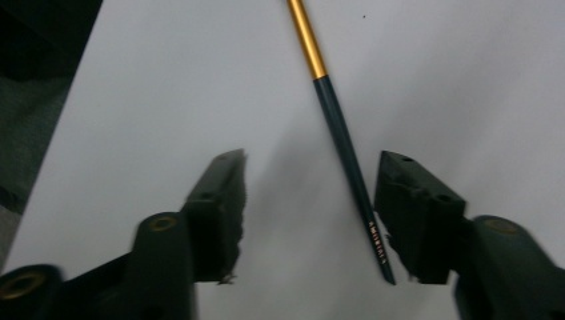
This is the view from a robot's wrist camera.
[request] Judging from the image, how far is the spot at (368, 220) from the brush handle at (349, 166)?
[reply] 0.029 metres
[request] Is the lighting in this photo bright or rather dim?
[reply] The lighting is rather dim, with soft, muted shadows.
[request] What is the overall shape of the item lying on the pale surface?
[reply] Long, thin and straight
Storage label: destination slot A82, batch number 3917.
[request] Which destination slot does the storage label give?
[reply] Slot A82
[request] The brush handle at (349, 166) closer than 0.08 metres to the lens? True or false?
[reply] False
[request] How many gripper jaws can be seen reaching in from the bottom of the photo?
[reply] Two gripper jaws can be seen.
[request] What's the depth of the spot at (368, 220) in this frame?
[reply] 0.139 metres
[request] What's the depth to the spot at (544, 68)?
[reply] 0.129 metres
